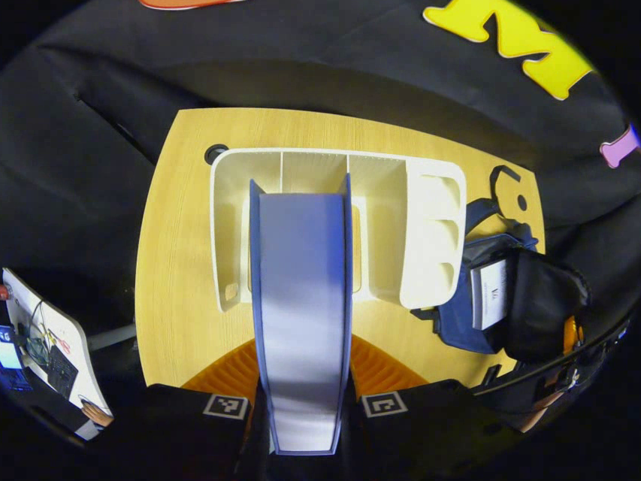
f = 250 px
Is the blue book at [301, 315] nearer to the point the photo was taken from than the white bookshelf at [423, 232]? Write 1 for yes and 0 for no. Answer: 1
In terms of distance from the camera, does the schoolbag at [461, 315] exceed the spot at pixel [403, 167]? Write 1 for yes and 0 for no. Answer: 1
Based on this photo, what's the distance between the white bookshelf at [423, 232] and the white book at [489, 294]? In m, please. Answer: 0.318 meters
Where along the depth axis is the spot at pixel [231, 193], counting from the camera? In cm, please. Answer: 32.8 centimeters
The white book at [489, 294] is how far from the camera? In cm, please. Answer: 42.7 centimeters
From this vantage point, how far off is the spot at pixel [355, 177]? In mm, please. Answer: 338 millimeters
